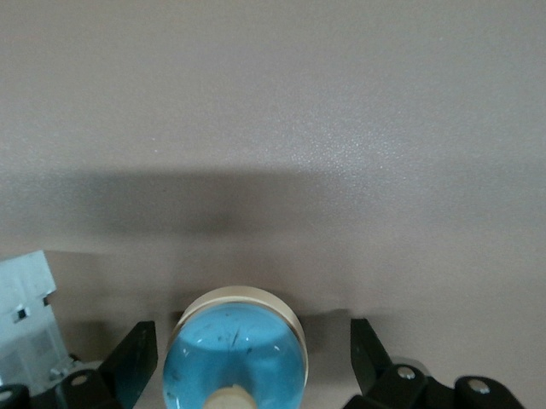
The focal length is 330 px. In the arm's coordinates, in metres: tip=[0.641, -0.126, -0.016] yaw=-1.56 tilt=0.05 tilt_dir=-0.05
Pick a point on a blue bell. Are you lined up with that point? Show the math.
Blue bell: pixel (235, 354)
Where the gripper would land: (253, 325)
Offset right in the picture ≈ -0.005 m
Offset up in the picture ≈ 0.007 m, ignoring height (the point only appears below the landing spot because of the viewpoint)
Picture right, in the arm's axes = (cos(yaw), sin(yaw)) = (cos(-1.56), sin(-1.56)) = (0.011, -1.000)
Picture up, in the arm's axes = (-sin(yaw), cos(yaw)) = (1.000, 0.011)
Move = offset right * picture right + offset up * picture up = -0.005 * (0.011, -1.000) + 0.007 * (1.000, 0.011) = (0.007, 0.005) m
Target = tip + move = (0.641, -0.126) + (0.007, 0.005) = (0.648, -0.121) m
Length of the move = sqrt(0.007^2 + 0.005^2) = 0.009 m
Lined up (within 0.02 m)? 0.009 < 0.02, so yes
